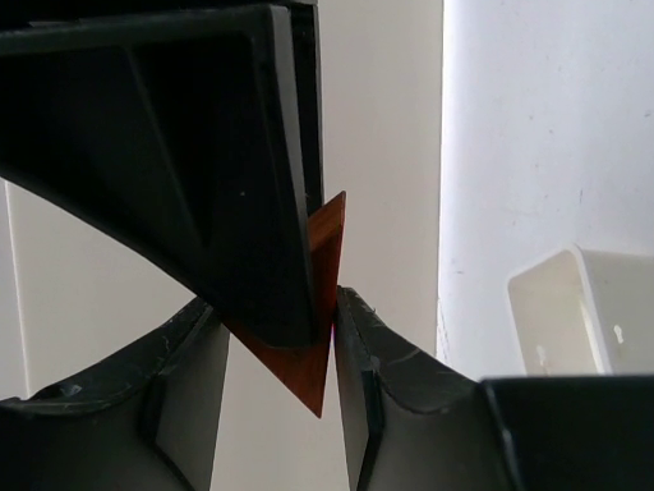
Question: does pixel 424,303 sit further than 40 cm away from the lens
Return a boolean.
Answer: True

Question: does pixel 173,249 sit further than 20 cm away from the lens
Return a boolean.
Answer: False

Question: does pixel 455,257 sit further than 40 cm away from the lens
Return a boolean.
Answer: True

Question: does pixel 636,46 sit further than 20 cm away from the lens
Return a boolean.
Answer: True

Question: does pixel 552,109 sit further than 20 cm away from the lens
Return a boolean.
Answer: True

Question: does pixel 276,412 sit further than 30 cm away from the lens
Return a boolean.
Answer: True

